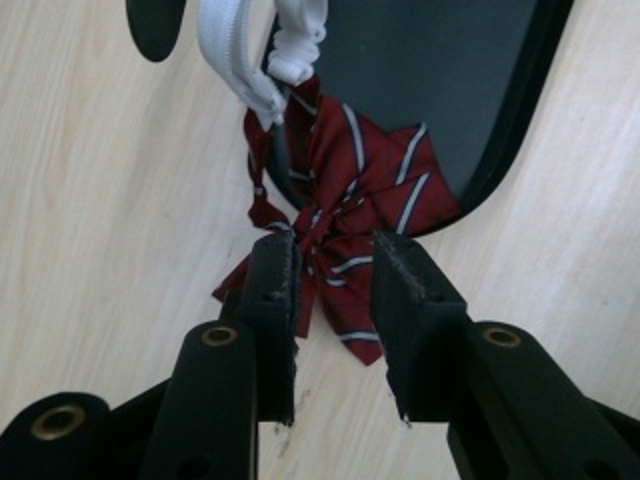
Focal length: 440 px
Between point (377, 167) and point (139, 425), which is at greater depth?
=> point (377, 167)
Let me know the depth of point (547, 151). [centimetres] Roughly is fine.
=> 26
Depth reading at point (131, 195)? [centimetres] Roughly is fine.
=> 30
